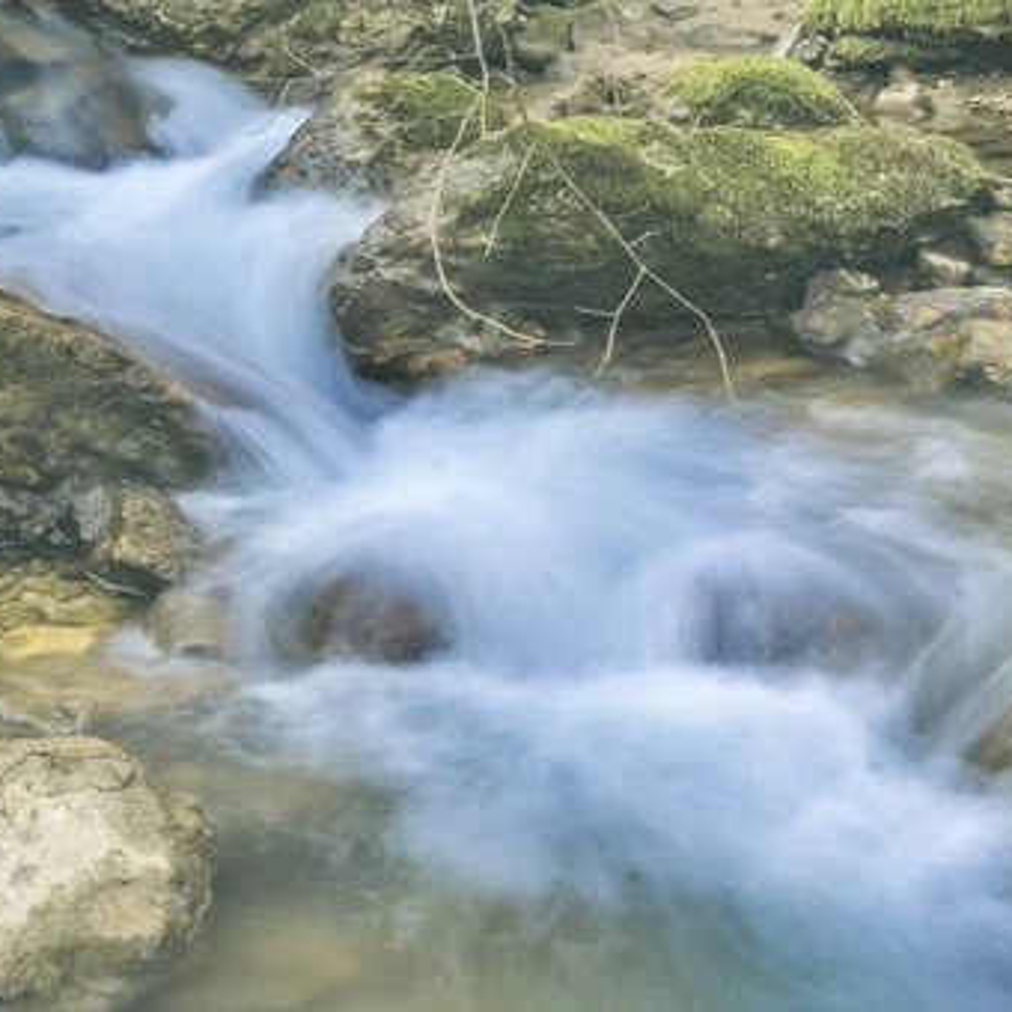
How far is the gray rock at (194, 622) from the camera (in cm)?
575.0
